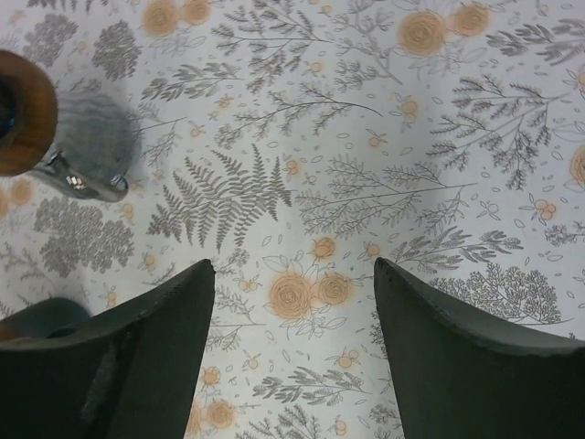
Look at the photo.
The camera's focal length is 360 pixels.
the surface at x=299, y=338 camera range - 13.3 inches
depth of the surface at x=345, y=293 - 13.0 inches
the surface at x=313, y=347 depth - 13.2 inches
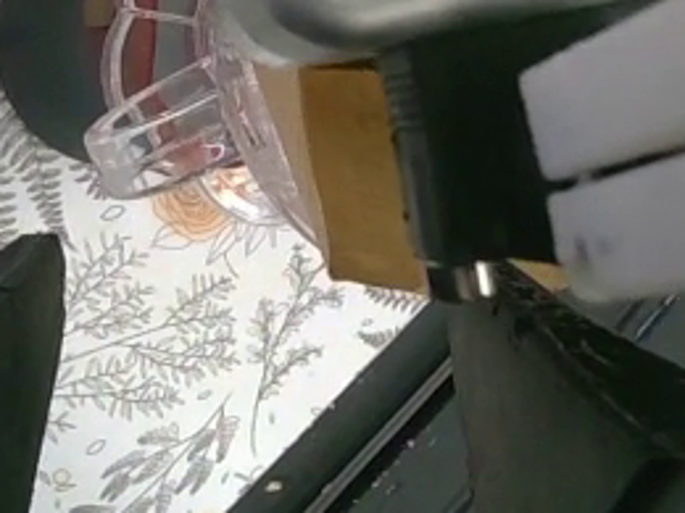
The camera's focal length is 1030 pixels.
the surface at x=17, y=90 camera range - 13.7 inches
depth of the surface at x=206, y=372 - 16.4 inches
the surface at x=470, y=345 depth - 5.3 inches
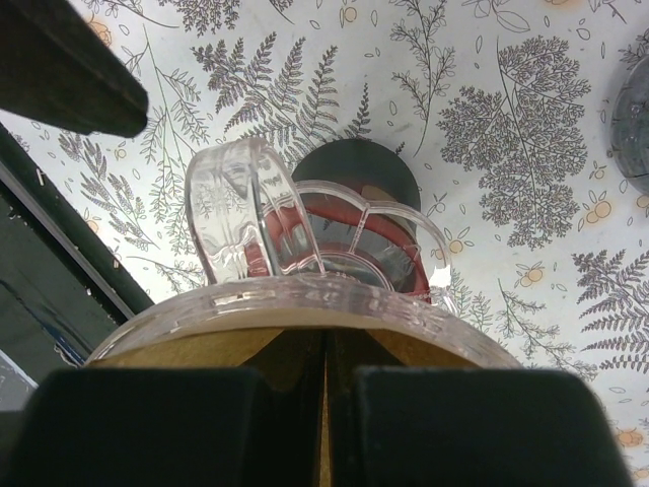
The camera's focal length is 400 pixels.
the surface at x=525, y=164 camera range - 9.9 inches
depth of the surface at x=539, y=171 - 10.0 inches
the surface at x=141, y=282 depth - 12.5 inches
